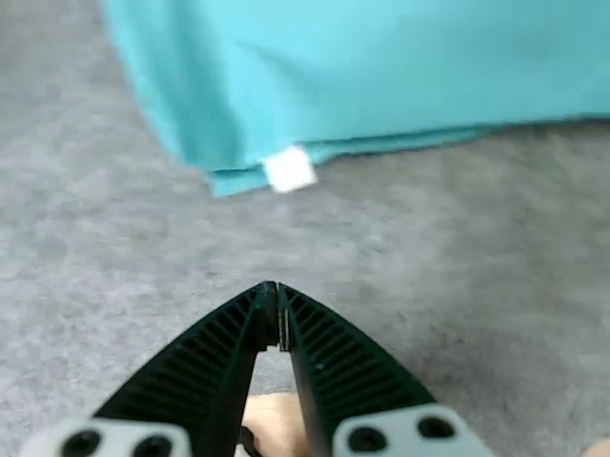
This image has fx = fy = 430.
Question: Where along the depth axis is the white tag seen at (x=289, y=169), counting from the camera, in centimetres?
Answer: It's roughly 15.4 cm from the lens.

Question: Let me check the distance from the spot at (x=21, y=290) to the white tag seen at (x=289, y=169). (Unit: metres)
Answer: The distance is about 0.133 m.

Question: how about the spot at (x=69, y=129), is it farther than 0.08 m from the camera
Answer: yes

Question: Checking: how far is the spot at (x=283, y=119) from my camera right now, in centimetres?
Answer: Depth: 14.6 cm.

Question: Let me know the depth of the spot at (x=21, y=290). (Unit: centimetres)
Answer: Estimated at 19.1 cm.

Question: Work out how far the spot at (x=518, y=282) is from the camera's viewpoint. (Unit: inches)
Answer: I'd say 7.3 in.

